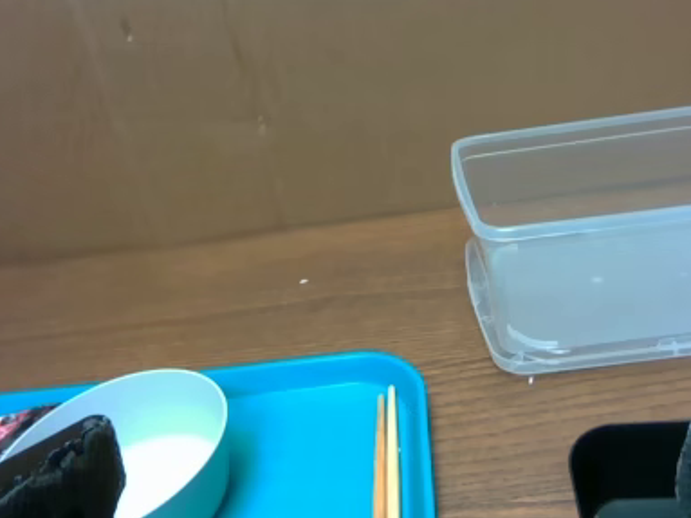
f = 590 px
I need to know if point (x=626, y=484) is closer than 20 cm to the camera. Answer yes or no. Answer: No.
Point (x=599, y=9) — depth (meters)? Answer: Approx. 0.513 m.
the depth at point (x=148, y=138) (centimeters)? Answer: Approx. 61.8 cm.
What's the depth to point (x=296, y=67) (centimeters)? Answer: Approx. 56.7 cm.
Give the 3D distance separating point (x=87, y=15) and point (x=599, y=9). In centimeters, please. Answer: Approx. 47.9 cm.
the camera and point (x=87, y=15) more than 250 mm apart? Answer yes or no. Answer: Yes.
